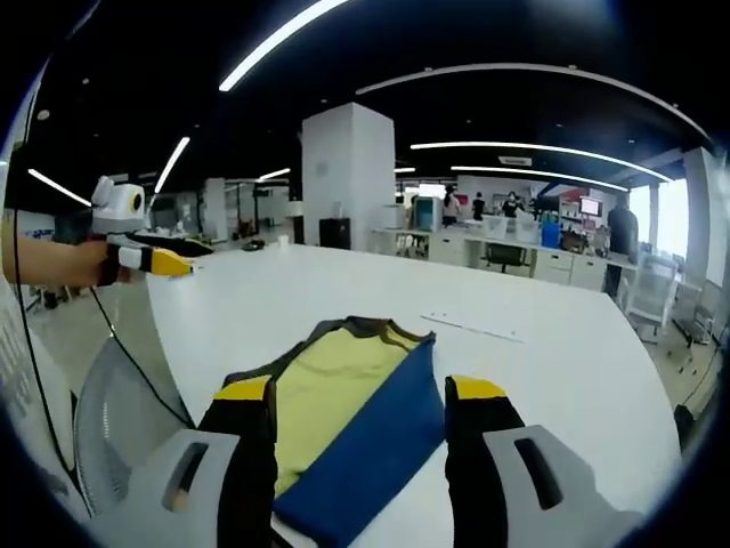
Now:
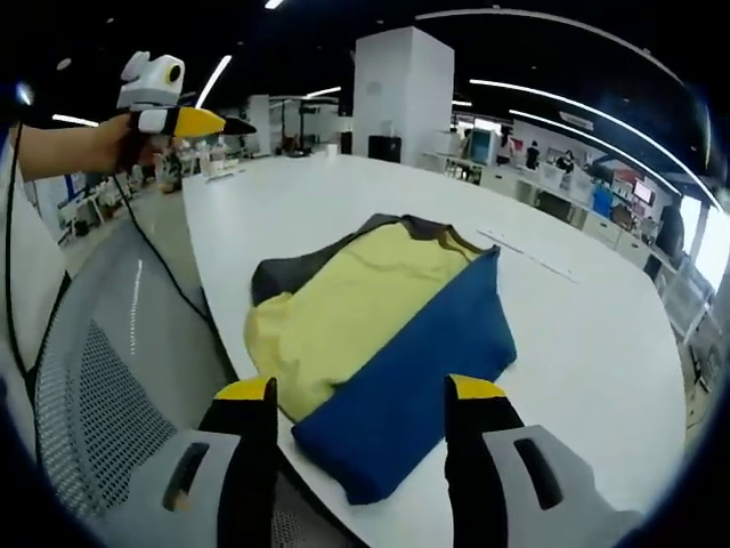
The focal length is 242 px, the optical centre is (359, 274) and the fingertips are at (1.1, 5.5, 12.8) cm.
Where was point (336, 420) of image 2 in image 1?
[305, 494]
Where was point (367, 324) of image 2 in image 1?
[320, 423]
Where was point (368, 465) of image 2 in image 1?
[333, 523]
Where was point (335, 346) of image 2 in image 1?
[296, 443]
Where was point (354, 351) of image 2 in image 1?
[310, 445]
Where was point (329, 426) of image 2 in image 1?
[299, 498]
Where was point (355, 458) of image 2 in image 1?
[322, 519]
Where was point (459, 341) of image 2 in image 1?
[398, 427]
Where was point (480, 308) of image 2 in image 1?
[418, 395]
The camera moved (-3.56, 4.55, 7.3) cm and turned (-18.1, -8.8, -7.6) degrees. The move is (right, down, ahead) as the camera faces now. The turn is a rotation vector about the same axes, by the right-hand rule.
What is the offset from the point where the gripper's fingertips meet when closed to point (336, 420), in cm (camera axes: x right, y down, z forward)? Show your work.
In image 1: (305, 494)
Lens distortion: too large to triangulate
Depth ≈ 16.2 cm
Right of the camera ≈ -1.8 cm
Down from the camera ≈ 11.3 cm
From the fingertips = (right, down, depth) − fingertips = (-1.8, 11.3, 16.2) − (1.1, 5.5, 12.8) = (-2.9, 5.8, 3.4) cm
Would closing now pinch that exact spot? no
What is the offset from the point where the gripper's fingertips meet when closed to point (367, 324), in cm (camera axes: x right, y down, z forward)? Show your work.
In image 1: (320, 423)
Lens distortion: too large to triangulate
Depth ≈ 27.3 cm
Right of the camera ≈ 0.9 cm
Down from the camera ≈ 5.8 cm
From the fingertips = (right, down, depth) − fingertips = (0.9, 5.8, 27.3) − (1.1, 5.5, 12.8) = (-0.2, 0.3, 14.5) cm
Would closing now pinch that exact spot? no
